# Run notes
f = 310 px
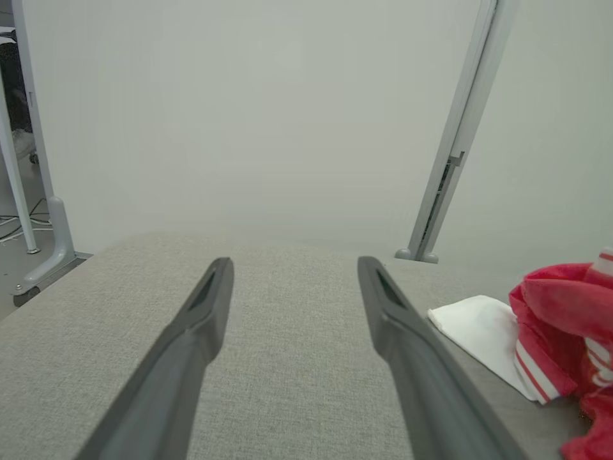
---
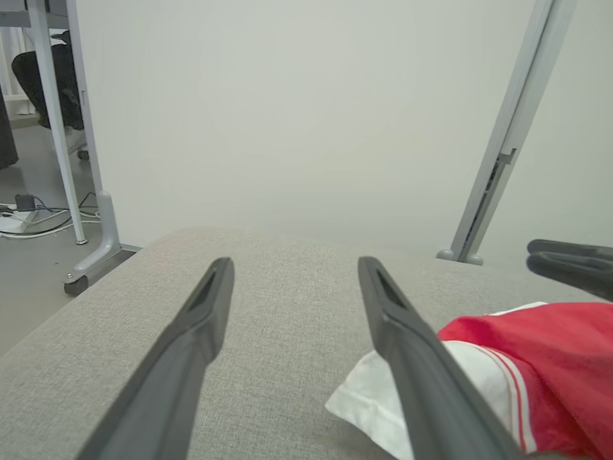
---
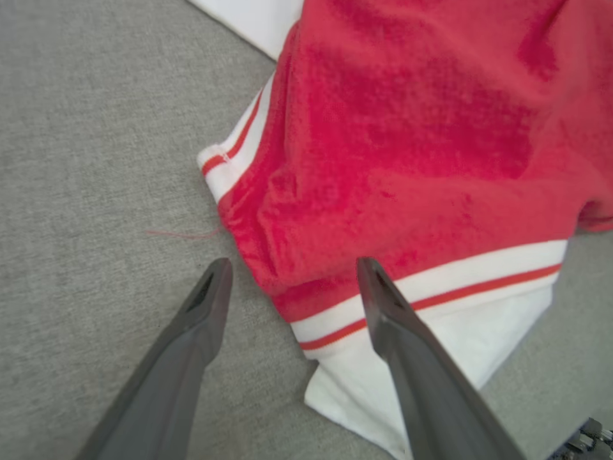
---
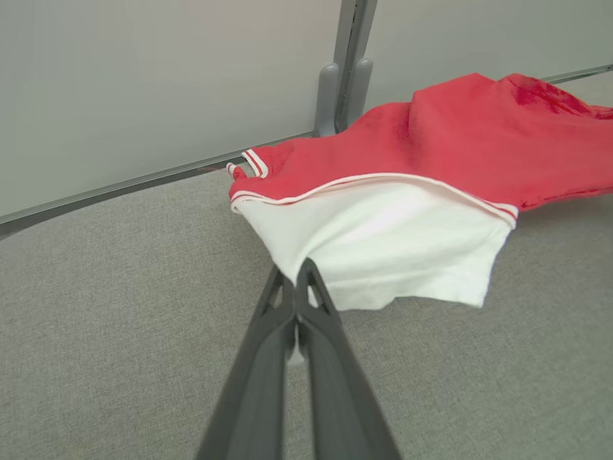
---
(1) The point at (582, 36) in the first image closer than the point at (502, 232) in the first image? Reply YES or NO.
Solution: YES.
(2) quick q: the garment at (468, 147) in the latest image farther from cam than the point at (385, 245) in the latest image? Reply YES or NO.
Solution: YES.
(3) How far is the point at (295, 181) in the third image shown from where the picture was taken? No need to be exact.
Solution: About 12 cm.
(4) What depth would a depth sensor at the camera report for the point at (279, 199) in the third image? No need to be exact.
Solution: Around 12 cm.
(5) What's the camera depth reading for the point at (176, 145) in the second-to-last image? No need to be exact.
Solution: Roughly 13 cm from the viewpoint.
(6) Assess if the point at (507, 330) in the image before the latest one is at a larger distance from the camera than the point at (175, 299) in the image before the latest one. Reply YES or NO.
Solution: YES.
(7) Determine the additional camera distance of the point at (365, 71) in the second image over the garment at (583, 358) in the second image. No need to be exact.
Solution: Roughly 45 cm farther from the camera.
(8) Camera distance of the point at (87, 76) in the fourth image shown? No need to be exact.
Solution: 45 cm.
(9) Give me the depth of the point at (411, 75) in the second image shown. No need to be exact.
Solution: It's 65 cm away.
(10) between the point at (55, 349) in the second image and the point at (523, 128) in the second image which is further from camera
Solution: The point at (523, 128) in the second image sits farther back.
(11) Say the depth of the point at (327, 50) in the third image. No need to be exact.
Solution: Maybe 12 cm.
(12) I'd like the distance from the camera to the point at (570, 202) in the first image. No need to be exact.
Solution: 73 cm from the camera.
